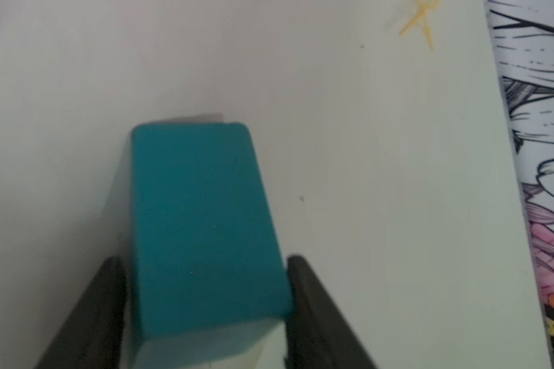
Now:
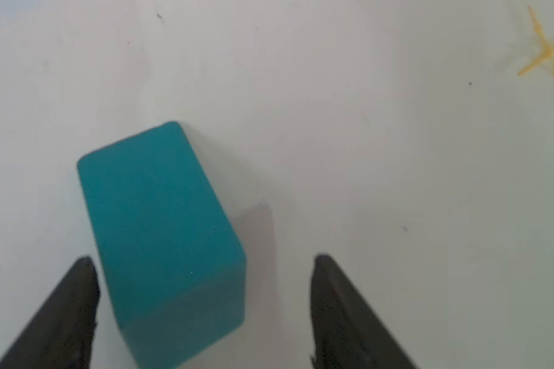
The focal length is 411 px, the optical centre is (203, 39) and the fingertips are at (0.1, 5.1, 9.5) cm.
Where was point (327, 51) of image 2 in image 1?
[232, 18]
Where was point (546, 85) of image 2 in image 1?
[418, 43]
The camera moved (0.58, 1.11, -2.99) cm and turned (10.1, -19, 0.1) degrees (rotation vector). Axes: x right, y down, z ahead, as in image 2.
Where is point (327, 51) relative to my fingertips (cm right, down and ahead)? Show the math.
Same point in image 1: (232, 18)
Lens distortion: small
With the camera's turn undone = (232, 18) rotated by (-10.1, 19, -0.1) degrees = (379, 93)
Parallax in x = 379 - 327 = 52 px
Pixels from centre = 379 - 203 = 176 px
Depth = (focal length * move right - pixels from centre * move ahead) / parallax = (411 * 0.58 - 176 * (-2.99)) / 52 = (238.38 - (-526.24)) / 52 = 764.62 / 52 = 14.7 cm
Right of the camera = (x - centre x) * depth / focal length = (327 - 203) * 14.7 / 411 = 4.4 cm
Down from the camera = (y - centre y) * depth / focal length = (51 - 39) * 14.7 / 411 = 0.4 cm
From the fingertips = (right, down, depth) - fingertips = (4.4, 0.4, 14.7) - (0.1, 5.1, 9.5) = (4.3, -4.7, 5.2) cm
If I closed now, would that point be between the fingertips? no
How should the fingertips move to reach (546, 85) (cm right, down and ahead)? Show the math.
Same point in image 1: (418, 43)
Lens distortion: small
With the camera's turn undone = (418, 43) rotated by (-10.1, 19, -0.1) degrees = (646, 129)
Parallax in x = 646 - 546 = 100 px
Pixels from centre = 646 - 203 = 443 px
Depth = (focal length * move right - pixels from centre * move ahead) / parallax = (411 * 0.58 - 443 * (-2.99)) / 100 = (238.38 - (-1324.57)) / 100 = 1562.95 / 100 = 15.6 cm
Right of the camera ≈ 13.1 cm
Down from the camera ≈ 1.6 cm
From the fingertips = (right, down, depth) - fingertips = (13.1, 1.6, 15.6) - (0.1, 5.1, 9.5) = (13.0, -3.5, 6.1) cm
If I closed now, would that point be between the fingertips? no
